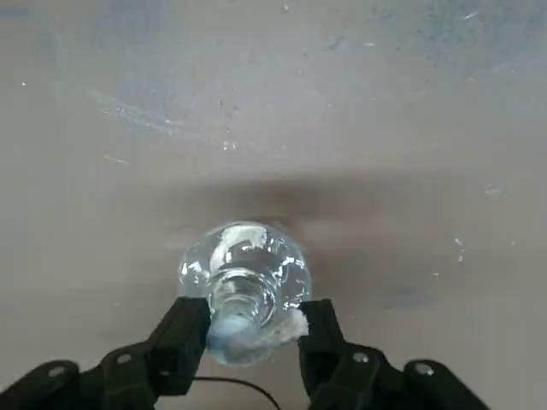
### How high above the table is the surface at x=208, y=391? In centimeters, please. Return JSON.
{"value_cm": 0.0}

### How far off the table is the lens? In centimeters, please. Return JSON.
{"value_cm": 22.4}

